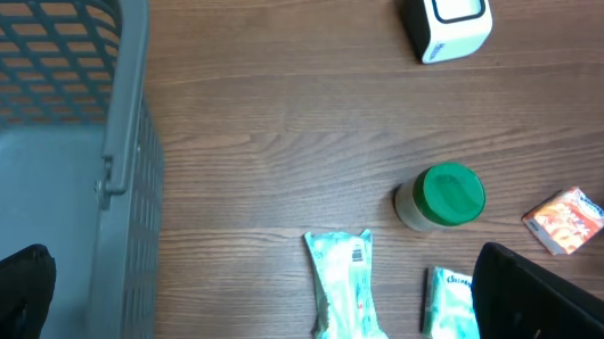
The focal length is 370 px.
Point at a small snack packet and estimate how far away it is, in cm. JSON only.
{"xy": [564, 221], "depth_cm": 43.4}
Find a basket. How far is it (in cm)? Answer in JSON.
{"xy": [25, 155], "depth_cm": 47.8}
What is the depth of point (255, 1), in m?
0.574
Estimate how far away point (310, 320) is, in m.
0.421
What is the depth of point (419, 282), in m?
0.434
